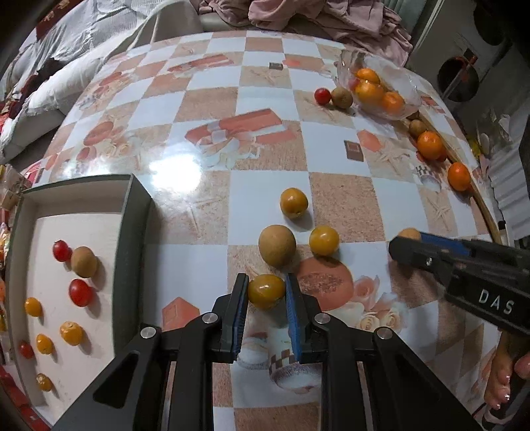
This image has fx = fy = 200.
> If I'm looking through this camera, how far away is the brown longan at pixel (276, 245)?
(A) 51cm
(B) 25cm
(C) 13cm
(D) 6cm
(C)
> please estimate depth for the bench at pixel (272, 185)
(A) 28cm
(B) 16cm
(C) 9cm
(B)
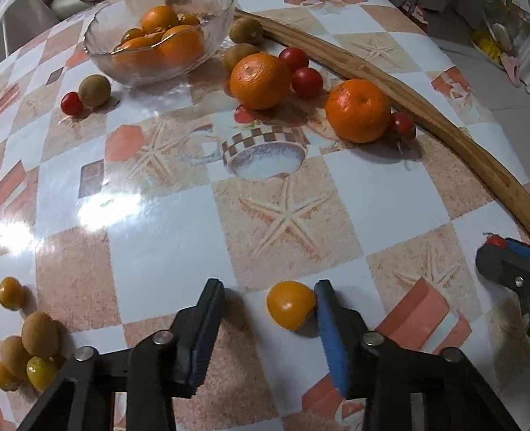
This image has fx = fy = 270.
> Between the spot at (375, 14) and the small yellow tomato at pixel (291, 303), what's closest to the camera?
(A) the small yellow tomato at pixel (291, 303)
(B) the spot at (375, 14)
(A)
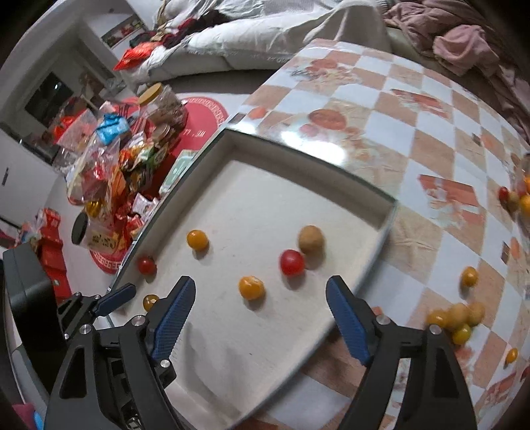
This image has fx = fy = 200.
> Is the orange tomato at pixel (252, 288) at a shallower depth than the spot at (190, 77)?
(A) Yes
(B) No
(A)
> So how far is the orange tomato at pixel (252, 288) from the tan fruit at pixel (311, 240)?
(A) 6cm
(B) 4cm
(A)
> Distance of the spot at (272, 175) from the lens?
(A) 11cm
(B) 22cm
(B)
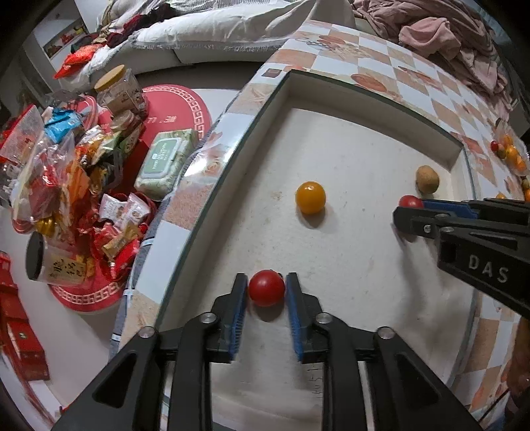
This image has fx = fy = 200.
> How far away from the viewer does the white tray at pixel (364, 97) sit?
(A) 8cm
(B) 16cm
(B)
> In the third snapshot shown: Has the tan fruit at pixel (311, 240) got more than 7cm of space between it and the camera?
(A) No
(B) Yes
(B)
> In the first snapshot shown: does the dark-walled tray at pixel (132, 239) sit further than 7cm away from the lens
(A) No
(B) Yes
(B)
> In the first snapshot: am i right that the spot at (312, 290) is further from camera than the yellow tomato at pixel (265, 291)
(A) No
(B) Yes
(B)
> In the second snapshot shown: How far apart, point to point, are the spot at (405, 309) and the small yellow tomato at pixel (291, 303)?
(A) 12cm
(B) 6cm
(B)
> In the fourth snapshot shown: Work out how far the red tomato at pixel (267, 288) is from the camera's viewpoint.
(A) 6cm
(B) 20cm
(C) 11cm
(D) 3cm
(C)
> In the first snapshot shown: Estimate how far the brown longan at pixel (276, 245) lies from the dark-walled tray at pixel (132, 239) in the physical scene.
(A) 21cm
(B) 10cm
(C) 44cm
(B)
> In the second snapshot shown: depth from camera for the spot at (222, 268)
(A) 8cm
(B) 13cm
(B)
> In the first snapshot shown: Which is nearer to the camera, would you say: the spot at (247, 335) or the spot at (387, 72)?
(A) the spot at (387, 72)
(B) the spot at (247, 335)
(B)
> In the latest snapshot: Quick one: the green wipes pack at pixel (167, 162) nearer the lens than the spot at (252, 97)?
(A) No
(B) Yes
(A)
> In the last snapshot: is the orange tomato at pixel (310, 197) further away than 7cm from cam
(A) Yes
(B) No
(A)
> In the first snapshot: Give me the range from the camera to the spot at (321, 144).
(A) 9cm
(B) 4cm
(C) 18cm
(C)
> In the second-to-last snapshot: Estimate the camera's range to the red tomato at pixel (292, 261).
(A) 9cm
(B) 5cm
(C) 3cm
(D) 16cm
(D)
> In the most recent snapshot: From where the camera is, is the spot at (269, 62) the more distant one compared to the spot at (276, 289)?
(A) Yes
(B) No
(A)
